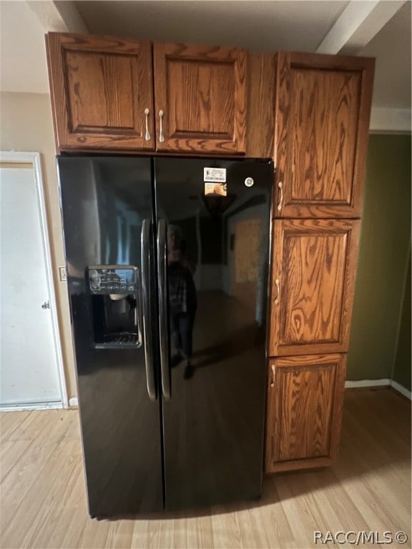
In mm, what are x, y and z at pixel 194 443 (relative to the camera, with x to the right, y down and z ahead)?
(-60, 854, 1420)

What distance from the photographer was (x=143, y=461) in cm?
141

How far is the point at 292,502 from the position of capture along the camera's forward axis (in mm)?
1597

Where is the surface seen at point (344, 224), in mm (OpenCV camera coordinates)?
(703, -253, 1429)

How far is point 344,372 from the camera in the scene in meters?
1.56

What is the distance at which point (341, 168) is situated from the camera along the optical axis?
4.55 feet

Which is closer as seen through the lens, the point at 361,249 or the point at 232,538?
the point at 232,538

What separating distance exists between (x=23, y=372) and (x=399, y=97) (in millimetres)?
3626

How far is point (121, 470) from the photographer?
1405 mm

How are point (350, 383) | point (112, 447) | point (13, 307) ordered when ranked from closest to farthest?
point (112, 447) → point (13, 307) → point (350, 383)

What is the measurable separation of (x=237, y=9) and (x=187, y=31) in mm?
291

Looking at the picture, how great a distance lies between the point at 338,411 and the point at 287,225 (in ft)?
3.62

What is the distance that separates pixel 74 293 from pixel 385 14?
173 cm

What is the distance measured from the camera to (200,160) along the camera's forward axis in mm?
1188

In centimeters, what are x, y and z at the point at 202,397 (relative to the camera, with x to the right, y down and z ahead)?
(-2, 61, 138)

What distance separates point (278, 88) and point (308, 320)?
112cm

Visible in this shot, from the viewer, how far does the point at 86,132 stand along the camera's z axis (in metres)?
1.21

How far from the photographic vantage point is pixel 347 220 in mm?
1430

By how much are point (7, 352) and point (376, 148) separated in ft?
11.3

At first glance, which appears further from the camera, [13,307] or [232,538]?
[13,307]

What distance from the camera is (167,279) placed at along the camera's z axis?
1.23 metres

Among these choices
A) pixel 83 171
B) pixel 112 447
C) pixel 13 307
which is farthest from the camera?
pixel 13 307

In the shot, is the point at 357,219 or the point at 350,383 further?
the point at 350,383
